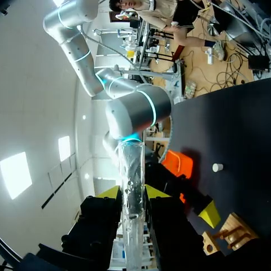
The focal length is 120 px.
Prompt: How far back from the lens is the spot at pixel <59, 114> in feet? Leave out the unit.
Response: 8.2

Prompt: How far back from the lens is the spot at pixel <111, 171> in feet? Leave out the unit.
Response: 17.5

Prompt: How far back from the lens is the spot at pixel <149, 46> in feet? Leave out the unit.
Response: 8.2

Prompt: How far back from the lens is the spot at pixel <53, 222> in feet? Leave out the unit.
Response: 5.6

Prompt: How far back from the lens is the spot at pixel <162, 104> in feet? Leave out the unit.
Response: 0.9

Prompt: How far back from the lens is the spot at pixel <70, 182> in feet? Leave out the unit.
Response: 9.9

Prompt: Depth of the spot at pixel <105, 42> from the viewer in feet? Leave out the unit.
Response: 14.2

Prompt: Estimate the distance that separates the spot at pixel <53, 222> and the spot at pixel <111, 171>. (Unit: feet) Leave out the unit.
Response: 12.2

